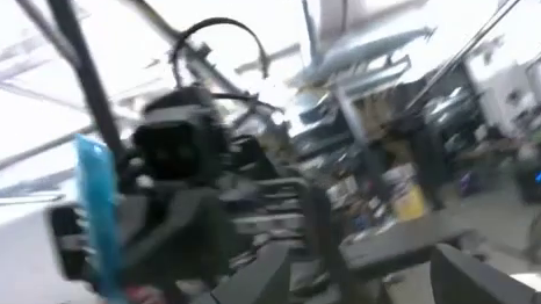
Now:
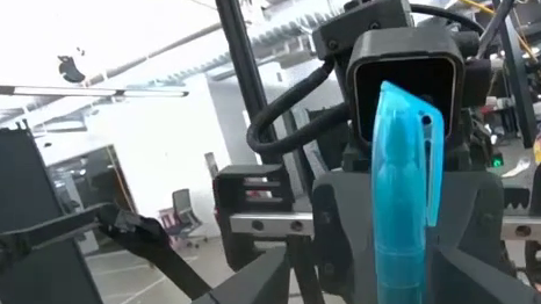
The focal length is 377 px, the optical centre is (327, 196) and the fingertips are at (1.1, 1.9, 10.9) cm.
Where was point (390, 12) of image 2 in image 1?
[186, 98]
